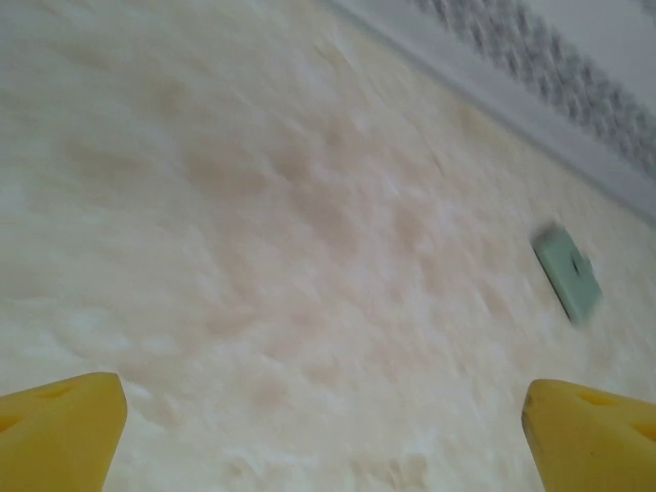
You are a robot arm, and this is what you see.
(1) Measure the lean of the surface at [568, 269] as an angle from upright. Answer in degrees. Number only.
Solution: 88
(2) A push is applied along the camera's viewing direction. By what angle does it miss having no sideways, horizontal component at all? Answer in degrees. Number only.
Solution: 34
